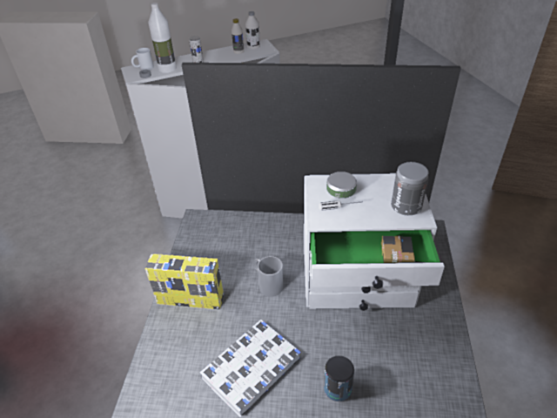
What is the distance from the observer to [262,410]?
1.258 m

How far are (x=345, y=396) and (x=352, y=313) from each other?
0.279m

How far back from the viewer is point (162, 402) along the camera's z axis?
50.51 inches

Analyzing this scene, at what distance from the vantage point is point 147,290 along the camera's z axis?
2.441 metres

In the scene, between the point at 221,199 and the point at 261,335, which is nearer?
the point at 261,335

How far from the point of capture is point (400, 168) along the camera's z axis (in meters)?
1.243

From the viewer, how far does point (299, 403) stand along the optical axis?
1.268 metres

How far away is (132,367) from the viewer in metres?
1.363

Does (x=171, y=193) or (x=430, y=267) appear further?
(x=171, y=193)

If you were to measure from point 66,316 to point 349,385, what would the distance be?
1647 millimetres

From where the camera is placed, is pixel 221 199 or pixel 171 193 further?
pixel 171 193

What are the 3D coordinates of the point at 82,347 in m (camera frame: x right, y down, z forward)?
(-0.898, 0.635, 2.209)

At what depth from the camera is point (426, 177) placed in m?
1.215

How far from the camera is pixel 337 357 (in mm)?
1241

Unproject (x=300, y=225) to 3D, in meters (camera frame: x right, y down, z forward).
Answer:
(0.081, 0.059, 1.760)

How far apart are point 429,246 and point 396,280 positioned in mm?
138

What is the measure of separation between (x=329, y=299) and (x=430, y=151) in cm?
80.0
